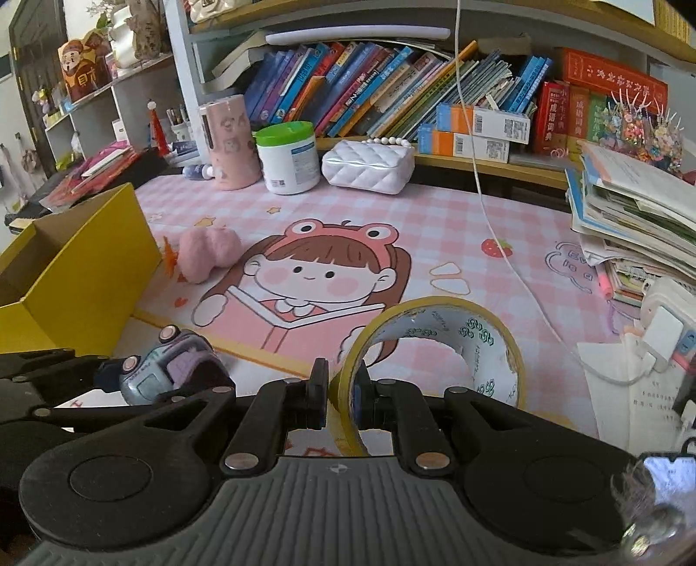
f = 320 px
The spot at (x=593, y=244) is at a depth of 0.26m.
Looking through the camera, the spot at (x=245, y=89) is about 0.59m away.
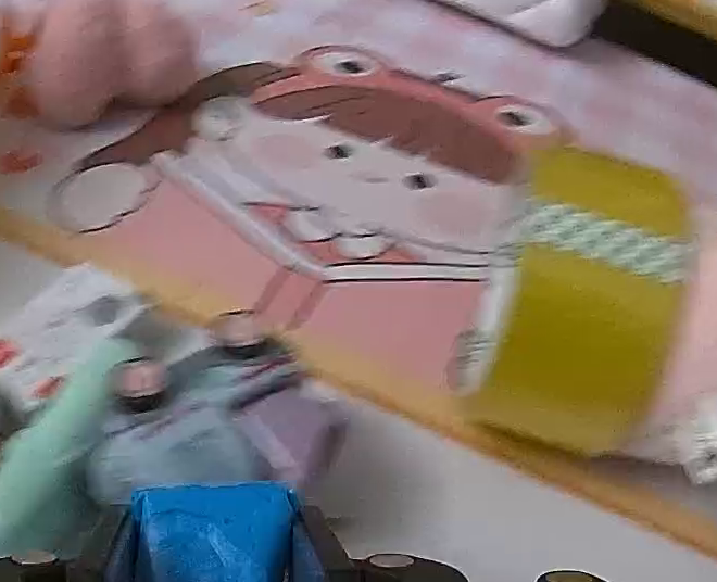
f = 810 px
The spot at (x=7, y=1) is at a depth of 0.43m.
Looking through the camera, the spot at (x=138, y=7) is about 0.33m away.
